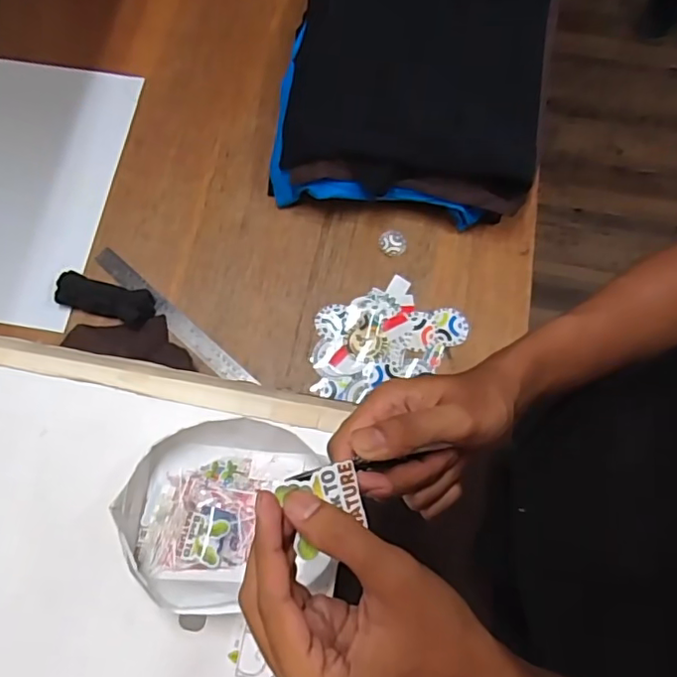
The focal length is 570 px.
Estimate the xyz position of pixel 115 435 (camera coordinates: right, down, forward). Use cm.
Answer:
(-21.9, 9.5, 55.9)

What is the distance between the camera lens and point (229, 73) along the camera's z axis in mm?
873

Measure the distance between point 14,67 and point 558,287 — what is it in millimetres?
1365

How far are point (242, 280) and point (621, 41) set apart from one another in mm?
1781

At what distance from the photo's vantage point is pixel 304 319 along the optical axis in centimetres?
76.9

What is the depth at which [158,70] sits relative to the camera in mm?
858

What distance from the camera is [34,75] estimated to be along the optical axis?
34.14 inches

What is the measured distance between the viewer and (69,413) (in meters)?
0.559

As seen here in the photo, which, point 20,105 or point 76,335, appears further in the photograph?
point 20,105

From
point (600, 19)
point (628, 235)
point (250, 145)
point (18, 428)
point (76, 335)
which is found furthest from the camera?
point (600, 19)

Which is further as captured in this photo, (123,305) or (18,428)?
(123,305)

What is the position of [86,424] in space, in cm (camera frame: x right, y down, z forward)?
(-24.7, 8.4, 55.8)

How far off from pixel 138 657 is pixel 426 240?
599 millimetres

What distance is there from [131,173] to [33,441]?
42.2 cm

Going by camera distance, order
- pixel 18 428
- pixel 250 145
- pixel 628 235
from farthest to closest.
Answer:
1. pixel 628 235
2. pixel 250 145
3. pixel 18 428

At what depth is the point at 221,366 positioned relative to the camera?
750mm

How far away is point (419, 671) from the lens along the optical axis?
252 millimetres

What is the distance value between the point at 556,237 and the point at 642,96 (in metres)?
0.570

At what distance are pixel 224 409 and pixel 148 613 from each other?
0.193m

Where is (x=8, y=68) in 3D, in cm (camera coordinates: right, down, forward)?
(-50.2, -41.0, 86.4)

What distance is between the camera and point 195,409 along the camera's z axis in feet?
1.855

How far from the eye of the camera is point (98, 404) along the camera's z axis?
56.3 cm

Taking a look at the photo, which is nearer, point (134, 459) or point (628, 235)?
point (134, 459)
